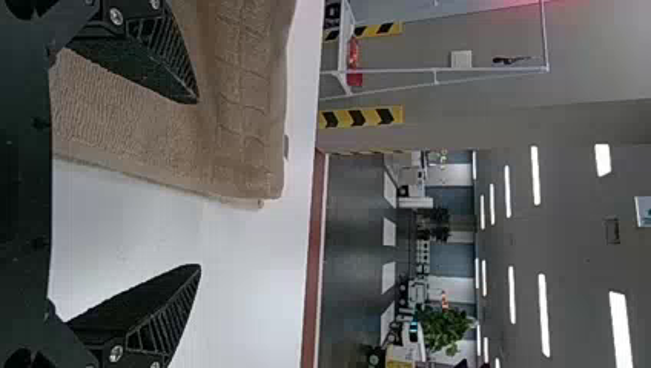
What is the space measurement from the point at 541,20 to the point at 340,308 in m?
3.153

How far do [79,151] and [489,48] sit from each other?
2328 mm

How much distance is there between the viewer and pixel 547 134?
2297 mm

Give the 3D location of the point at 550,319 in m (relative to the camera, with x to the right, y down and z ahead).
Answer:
(3.444, 2.150, 5.168)

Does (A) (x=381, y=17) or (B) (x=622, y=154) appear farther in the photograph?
(B) (x=622, y=154)

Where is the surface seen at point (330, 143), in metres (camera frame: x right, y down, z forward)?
(0.004, -0.322, 2.739)

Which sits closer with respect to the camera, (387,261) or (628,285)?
(628,285)

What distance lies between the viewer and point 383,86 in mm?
2168

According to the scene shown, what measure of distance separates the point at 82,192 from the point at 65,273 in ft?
0.158

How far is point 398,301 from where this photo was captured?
883.3 cm

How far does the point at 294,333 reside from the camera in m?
0.492

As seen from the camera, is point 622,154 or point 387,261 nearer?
point 622,154

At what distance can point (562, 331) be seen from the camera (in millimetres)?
4642

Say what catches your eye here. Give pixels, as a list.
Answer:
- towel (237, 115)

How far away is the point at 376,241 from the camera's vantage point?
595.5cm

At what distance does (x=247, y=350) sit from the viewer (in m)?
0.377

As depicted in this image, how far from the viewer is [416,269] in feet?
44.327

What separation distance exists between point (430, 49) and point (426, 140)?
67.8 cm
